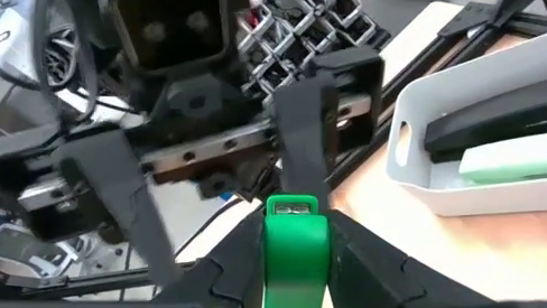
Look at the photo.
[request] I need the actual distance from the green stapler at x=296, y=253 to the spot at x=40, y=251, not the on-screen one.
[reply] approximately 367 cm
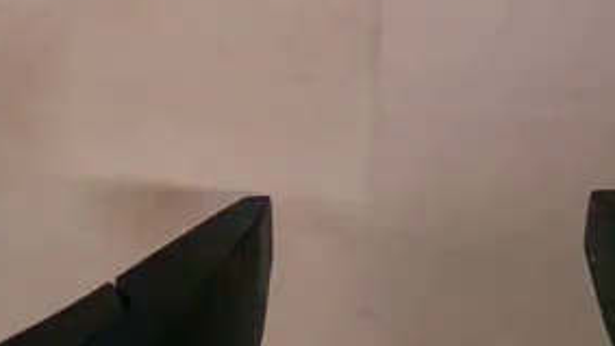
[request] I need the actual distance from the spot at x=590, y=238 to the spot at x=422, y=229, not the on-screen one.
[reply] approximately 5 cm
